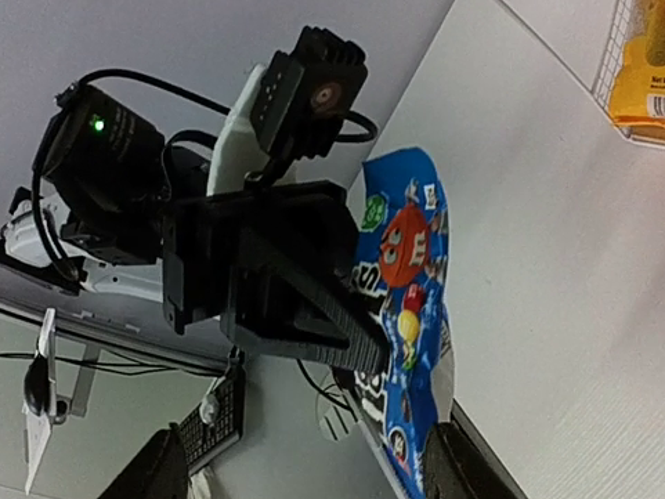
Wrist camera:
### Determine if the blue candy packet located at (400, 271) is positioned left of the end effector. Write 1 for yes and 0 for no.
0

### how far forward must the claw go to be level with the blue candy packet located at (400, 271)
Around 0.077 m forward.

